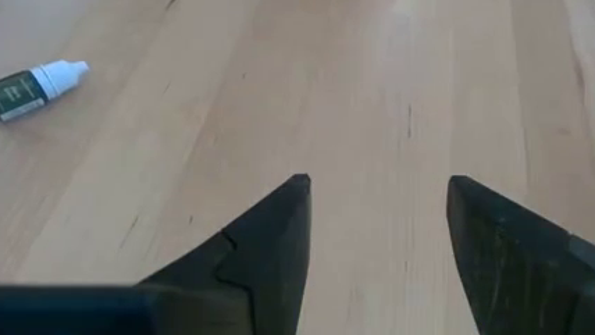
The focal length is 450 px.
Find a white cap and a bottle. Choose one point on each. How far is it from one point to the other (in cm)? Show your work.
White cap: pixel (57, 75), depth ≈ 22.5 cm
Bottle: pixel (24, 91), depth ≈ 21.6 cm
Gap across the image ≈ 1.4 cm
Depth gap = 22.5 − 21.6 = 0.9 cm
Total distance = √(gap across the image² + depth gap²) = √(1.4² + 0.9²) = 1.7 cm
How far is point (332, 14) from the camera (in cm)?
30.9
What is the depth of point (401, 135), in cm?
26.1
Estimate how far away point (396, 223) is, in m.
0.228
